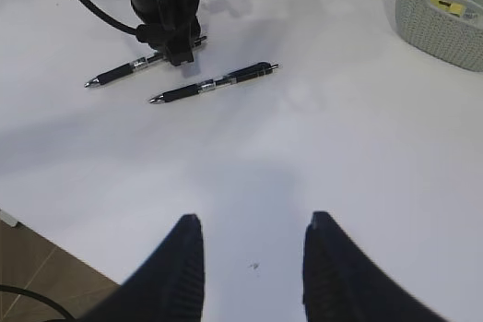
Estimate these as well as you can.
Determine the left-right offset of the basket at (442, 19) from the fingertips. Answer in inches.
7.8 in to the right
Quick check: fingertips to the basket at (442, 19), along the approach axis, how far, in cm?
35.2 cm
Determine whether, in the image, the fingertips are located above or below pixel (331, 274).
above
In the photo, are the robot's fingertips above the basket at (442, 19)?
no
